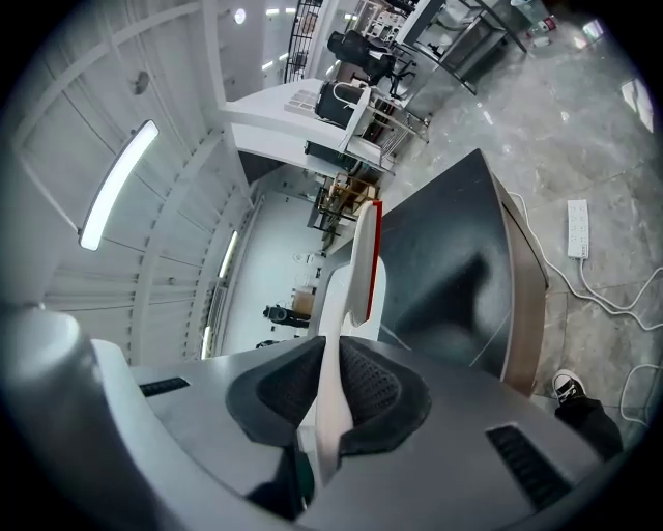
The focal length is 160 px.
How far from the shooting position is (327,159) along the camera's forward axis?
257.4cm

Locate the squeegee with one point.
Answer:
(357, 280)

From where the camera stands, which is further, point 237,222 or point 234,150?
point 237,222

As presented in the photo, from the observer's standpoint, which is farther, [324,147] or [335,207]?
[335,207]

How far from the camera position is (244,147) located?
2.433m

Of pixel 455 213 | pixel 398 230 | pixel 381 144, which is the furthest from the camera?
pixel 381 144

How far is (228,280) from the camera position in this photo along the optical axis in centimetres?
410.3

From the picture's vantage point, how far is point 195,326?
111.30 inches

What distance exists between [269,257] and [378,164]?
3.982m

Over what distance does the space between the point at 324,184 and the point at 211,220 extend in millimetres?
2600

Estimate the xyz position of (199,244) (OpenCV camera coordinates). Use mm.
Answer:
(-2768, -350, 2666)

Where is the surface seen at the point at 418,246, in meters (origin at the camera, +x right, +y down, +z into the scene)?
(0.124, -0.022, 0.213)

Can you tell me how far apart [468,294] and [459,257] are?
0.135 feet

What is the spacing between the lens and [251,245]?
454.5cm

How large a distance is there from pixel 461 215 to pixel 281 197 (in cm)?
550.7

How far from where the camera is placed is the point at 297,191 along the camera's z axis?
197.03 inches

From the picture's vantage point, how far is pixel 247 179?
137.28 inches

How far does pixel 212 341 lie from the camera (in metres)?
3.669
